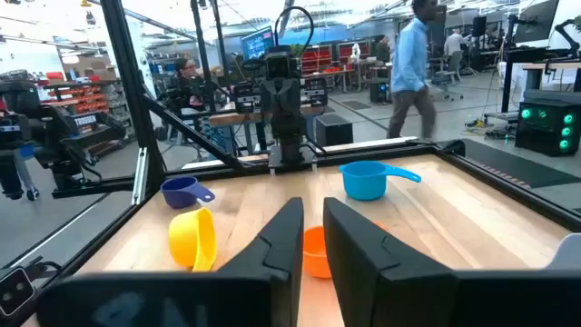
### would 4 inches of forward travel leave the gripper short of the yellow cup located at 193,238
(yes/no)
yes

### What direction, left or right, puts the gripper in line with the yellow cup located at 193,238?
left

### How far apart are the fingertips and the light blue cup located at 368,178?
44.8 centimetres

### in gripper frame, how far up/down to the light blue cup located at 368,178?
down: 15.8 centimetres

